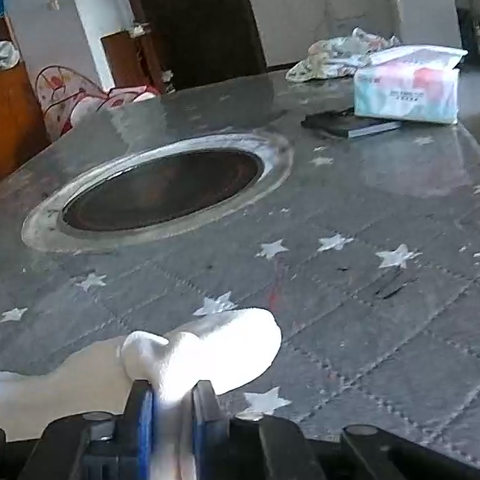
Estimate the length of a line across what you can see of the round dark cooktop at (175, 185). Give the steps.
Actual size ≈ 22.7 cm
Edges: (63, 220), (259, 160)
Size in pixels = √((259 − 63)² + (220 − 160)²) = 205 px
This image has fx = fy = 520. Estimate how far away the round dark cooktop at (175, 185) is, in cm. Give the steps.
Depth = focal length × actual size / size in pixels = 520 × 22.7 / 205 = 57.6 cm
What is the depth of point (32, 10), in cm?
355.7
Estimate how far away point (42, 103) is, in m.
3.887
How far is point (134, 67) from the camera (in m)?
3.975
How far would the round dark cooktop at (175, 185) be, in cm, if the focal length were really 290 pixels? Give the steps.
Depth = focal length × actual size / size in pixels = 290 × 22.7 / 205 = 32.1 cm
